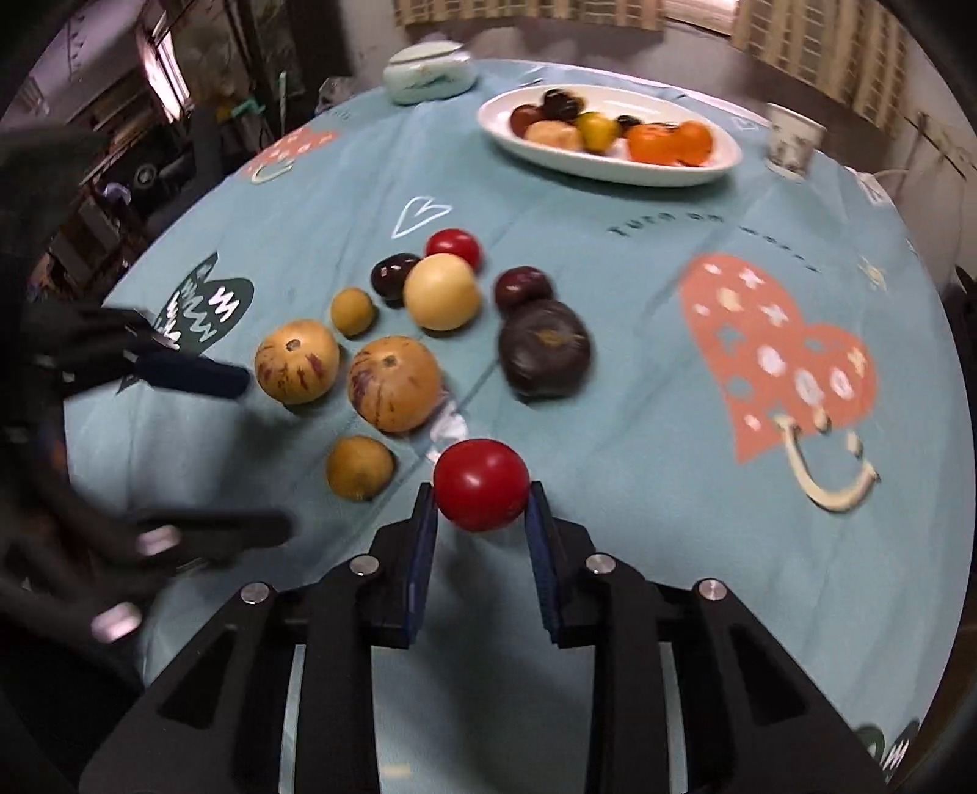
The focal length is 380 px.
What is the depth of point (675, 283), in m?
0.192
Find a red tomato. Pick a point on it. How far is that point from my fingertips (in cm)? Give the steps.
Where the fingertips would meet: pixel (487, 502), depth: about 12.9 cm
Red tomato: pixel (481, 485), depth: about 10.5 cm
Ahead = object depth - fingertip depth = 10.5 - 12.9 = -2.4 cm
Right of the fingertips: about -0.2 cm
Down from the fingertips: about -1.2 cm
Total distance = sqrt(ahead^2 + right^2 + down^2) = sqrt((-2.4)^2 + (-0.2)^2 + (-1.2)^2) = 2.7 cm
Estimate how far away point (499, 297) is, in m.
0.181
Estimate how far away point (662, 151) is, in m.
0.225
